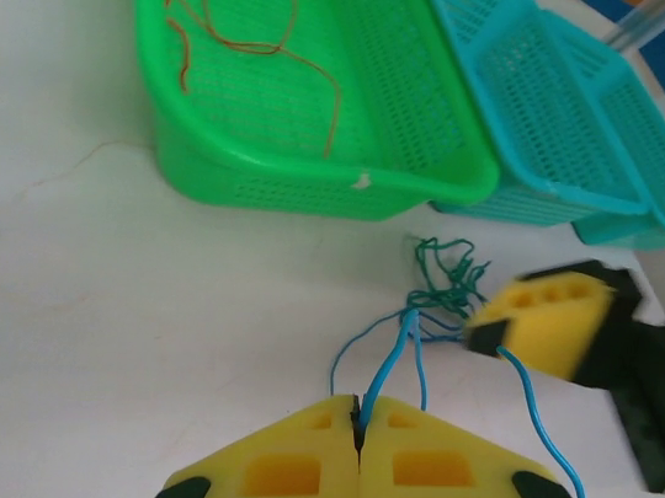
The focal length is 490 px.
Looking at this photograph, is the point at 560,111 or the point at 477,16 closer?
the point at 560,111

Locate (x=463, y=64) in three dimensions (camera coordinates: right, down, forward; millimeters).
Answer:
(107, -151, 388)

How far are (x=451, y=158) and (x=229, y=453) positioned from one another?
0.346m

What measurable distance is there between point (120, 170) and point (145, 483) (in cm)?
17.9

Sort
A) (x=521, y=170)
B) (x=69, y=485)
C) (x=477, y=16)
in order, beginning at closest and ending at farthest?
(x=69, y=485) → (x=521, y=170) → (x=477, y=16)

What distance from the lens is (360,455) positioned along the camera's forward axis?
0.227 ft

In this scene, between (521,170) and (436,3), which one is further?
(436,3)

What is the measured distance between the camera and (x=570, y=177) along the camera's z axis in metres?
0.552

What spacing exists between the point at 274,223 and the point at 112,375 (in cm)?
14.7

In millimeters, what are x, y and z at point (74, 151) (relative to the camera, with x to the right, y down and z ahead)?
(-152, -58, 291)

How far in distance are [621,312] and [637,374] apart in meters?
0.032

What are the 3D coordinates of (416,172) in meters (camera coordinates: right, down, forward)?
(0.072, -0.065, 0.408)

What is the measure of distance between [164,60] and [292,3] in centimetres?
29.9

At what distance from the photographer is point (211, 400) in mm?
268

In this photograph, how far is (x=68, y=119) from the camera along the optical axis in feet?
0.978

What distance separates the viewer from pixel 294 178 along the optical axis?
0.830 feet

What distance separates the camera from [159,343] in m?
0.267

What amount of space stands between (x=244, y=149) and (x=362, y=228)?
0.178m

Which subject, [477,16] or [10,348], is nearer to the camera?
[10,348]

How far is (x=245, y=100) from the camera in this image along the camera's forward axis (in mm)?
383

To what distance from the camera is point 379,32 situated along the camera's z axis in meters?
0.460

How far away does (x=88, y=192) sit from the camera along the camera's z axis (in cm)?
28.4

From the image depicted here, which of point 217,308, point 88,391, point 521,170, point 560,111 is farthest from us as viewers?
point 560,111
